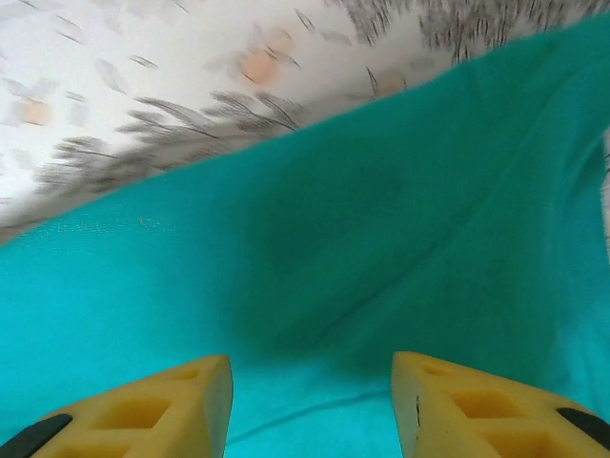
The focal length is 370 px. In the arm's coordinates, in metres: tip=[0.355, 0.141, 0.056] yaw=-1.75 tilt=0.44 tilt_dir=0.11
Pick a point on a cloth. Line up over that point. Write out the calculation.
Cloth: pixel (377, 231)
Spot straight below the gripper: (324, 332)
Error right in the picture ≈ 0.018 m
Error up in the picture ≈ 0.034 m
Picture right, in the arm's axes = (cos(yaw), sin(yaw)) = (cos(-1.75), sin(-1.75)) = (-0.178, -0.984)
Picture up, in the arm's axes = (-sin(yaw), cos(yaw)) = (0.984, -0.178)
Move = error right × picture right + error up × picture up = 0.018 × (-0.178, -0.984) + 0.034 × (0.984, -0.178) = (0.030, -0.024) m
Target = tip + move = (0.355, 0.141) + (0.030, -0.024) = (0.385, 0.117) m
Distance to move = √(0.030² + (-0.024)²) = 0.038 m
Lined up before moving (within 0.02 m)? 0.038 ≥ 0.02, so no
